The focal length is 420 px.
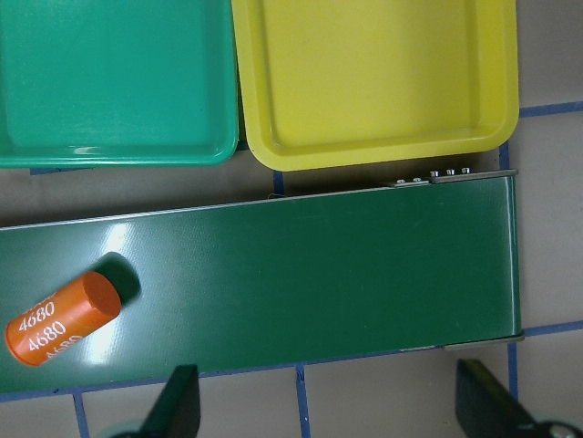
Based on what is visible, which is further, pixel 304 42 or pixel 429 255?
pixel 304 42

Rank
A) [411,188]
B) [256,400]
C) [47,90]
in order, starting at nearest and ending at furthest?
1. [411,188]
2. [47,90]
3. [256,400]

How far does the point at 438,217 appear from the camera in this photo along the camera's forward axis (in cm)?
38.0

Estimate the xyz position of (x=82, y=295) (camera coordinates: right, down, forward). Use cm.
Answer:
(-17.7, 6.4, 35.5)

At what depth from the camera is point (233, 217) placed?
375 millimetres

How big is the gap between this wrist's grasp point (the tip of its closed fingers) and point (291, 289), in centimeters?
22.6

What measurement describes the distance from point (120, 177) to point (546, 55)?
1.481 ft

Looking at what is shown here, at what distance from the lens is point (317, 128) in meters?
0.430

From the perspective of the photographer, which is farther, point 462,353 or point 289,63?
point 462,353

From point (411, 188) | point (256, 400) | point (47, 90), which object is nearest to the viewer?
point (411, 188)

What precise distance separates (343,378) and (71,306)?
0.288m

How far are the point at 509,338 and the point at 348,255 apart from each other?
6.69 inches

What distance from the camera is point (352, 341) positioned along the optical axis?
39.2 cm

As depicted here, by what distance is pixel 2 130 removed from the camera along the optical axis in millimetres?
414

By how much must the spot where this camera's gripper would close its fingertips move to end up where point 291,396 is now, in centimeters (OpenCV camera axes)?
(-1.4, 13.9, 31.1)

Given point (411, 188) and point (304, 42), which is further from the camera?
point (304, 42)

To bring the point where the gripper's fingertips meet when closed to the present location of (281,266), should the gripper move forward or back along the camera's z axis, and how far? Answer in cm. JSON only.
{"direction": "forward", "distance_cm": 22.2}

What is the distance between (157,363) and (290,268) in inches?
5.98

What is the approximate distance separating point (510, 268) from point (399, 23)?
25.8cm

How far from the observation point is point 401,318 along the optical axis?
0.391m

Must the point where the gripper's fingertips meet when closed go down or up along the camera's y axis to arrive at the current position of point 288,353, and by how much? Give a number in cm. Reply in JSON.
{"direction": "down", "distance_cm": 6.7}

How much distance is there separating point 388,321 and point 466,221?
0.115 meters

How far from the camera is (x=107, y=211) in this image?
0.438 metres

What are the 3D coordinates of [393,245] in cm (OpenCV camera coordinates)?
(9.0, 2.3, 38.2)

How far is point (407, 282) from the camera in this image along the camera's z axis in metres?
0.387

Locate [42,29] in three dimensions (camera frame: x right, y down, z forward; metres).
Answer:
(-0.243, -0.183, 0.408)

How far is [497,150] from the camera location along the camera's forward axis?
0.441 m
